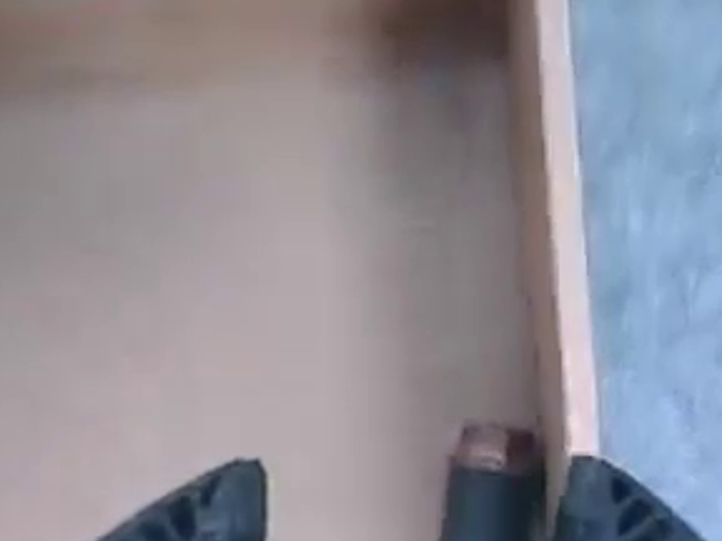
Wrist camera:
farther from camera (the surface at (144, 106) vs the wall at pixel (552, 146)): the surface at (144, 106)
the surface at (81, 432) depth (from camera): 25.6cm
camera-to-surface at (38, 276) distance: 26.5cm
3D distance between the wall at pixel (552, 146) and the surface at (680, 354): 7.2cm
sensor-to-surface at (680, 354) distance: 23.4cm
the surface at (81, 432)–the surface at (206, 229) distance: 5.3cm
